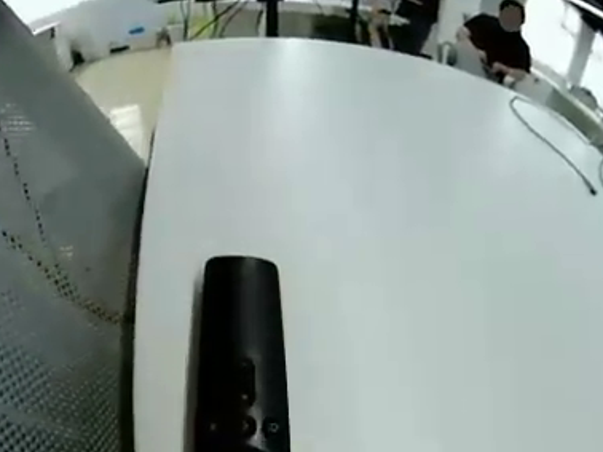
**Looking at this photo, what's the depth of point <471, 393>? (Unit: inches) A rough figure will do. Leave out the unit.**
6

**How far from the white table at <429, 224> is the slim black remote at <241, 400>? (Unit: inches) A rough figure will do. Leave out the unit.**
7

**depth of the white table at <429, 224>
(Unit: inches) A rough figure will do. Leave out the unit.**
9

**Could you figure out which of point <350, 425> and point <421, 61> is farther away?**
point <421, 61>

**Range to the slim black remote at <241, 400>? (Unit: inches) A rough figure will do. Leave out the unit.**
4

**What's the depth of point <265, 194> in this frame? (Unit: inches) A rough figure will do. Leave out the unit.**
9

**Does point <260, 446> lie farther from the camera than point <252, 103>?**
no

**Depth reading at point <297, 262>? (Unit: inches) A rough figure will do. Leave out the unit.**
7

